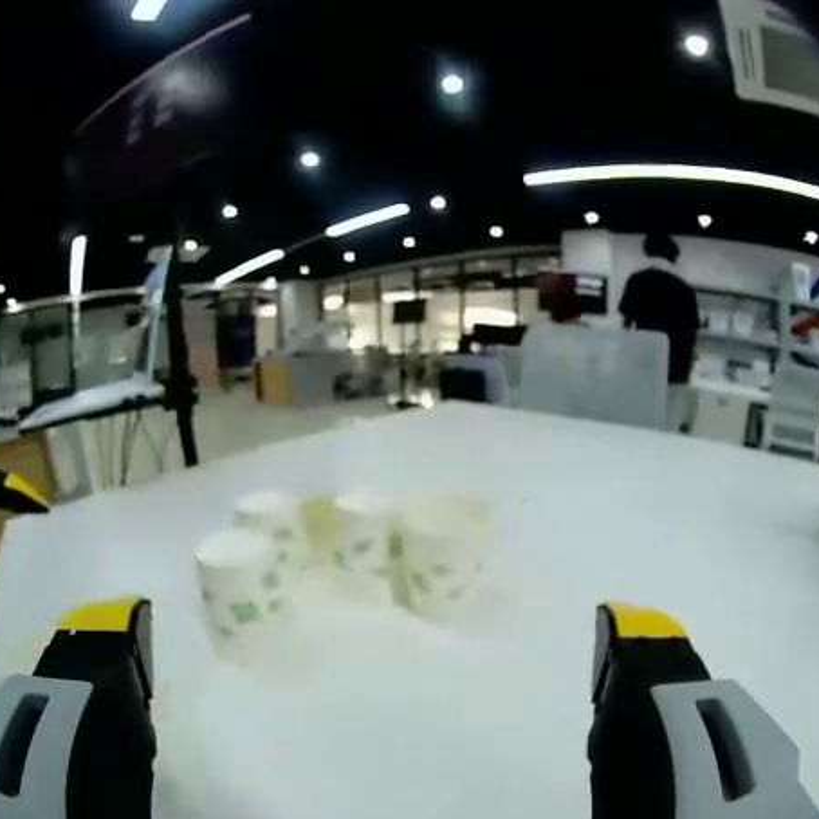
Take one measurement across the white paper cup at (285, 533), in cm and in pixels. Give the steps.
Actual size ≈ 7.2 cm
Edge pixels: (251, 494), (308, 559)
Size in the image = √((308 - 251)² + (559 - 494)²) = 86 px
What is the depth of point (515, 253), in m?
4.898
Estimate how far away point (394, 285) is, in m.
5.487
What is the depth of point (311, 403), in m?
5.331
